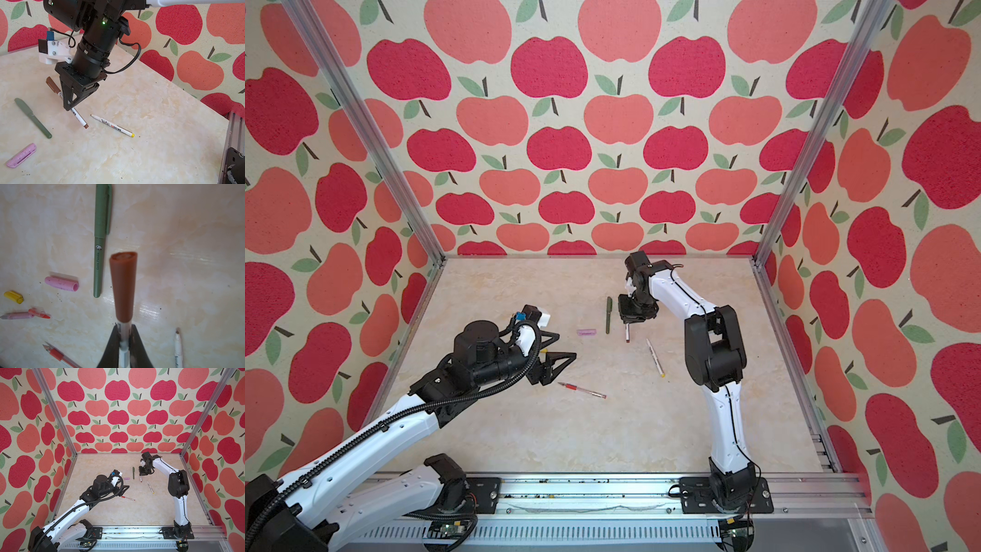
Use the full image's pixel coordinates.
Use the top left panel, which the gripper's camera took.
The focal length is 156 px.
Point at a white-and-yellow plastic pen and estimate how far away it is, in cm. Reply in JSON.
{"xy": [112, 125], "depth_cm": 42.9}
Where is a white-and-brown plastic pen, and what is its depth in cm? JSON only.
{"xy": [79, 118], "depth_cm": 37.9}
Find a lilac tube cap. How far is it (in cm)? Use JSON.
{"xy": [21, 155], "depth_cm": 31.4}
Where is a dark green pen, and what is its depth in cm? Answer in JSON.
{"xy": [33, 117], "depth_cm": 37.6}
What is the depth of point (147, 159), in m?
0.397
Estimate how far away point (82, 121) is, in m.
0.382
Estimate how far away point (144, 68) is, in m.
0.686
